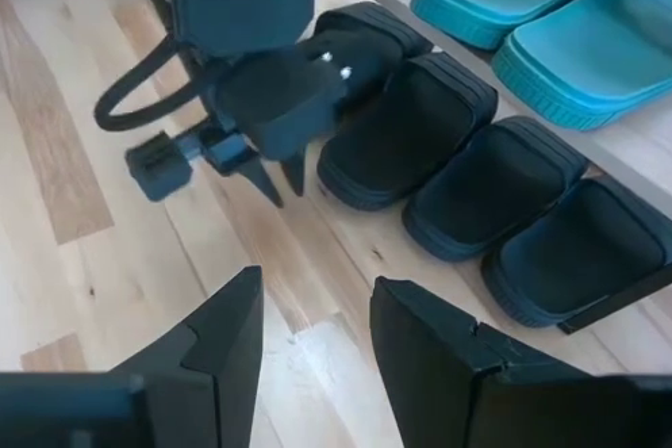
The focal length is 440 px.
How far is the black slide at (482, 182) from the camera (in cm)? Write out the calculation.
Physical size ≈ 8.6 cm
Endpoints: (456, 155), (524, 225)
Apparent size = sqrt((524 - 456)^2 + (225 - 155)^2) = 98 px
Distance from the camera = focal length * physical size / apparent size = 440 * 8.6 / 98 = 38.6 cm
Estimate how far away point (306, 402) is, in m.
0.307
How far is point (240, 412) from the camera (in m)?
0.073
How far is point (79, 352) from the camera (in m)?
0.306
